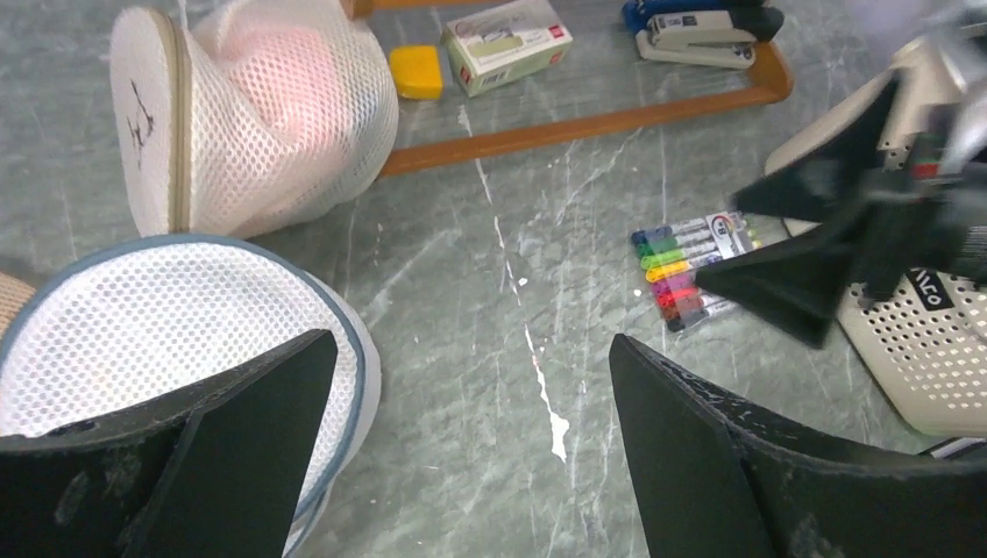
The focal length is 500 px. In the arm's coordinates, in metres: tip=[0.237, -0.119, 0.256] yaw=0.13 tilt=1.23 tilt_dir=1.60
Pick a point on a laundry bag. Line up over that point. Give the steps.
Laundry bag: at (255, 95)
Going straight down, the gripper lands at: (390, 408)
Offset right in the picture ≈ -0.104 m
Offset up in the picture ≈ 0.165 m
Picture right, in the arm's axes = (cos(yaw), sin(yaw)) = (cos(0.13), sin(0.13)) = (0.992, 0.130)
Picture up, in the arm's axes = (-sin(yaw), cos(yaw)) = (-0.130, 0.992)
Move = offset right × picture right + offset up × picture up = -0.104 × (0.992, 0.130) + 0.165 × (-0.130, 0.992) = (-0.125, 0.150) m
Goal = tip + move = (0.237, -0.119) + (-0.125, 0.150) = (0.112, 0.031) m
Length of the move = √((-0.125)² + 0.150²) = 0.195 m
Lined up to begin with (within 0.02 m)? 0.195 ≥ 0.02, so no
